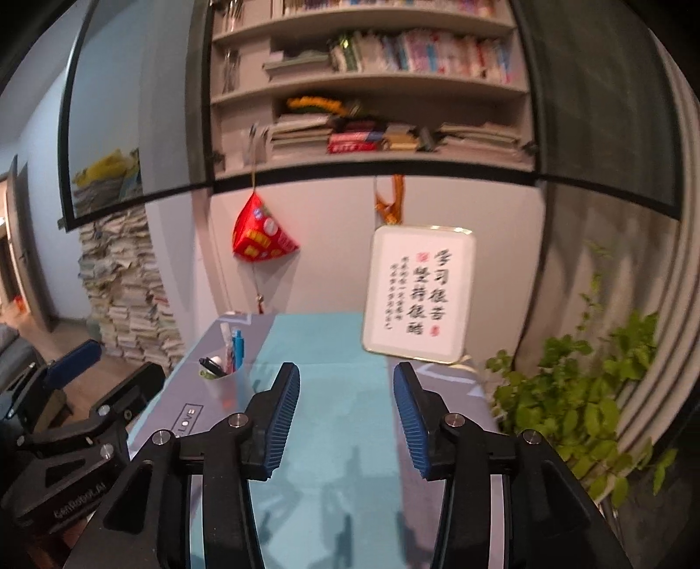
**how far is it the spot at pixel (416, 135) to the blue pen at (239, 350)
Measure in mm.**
847 mm.

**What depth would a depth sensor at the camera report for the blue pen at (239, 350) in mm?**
346 mm.

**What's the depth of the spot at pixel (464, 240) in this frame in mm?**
438 mm.

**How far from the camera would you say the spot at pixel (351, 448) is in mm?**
321 mm.

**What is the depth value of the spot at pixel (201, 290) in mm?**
816 mm.

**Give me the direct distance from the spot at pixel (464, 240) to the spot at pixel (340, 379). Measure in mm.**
326 mm.

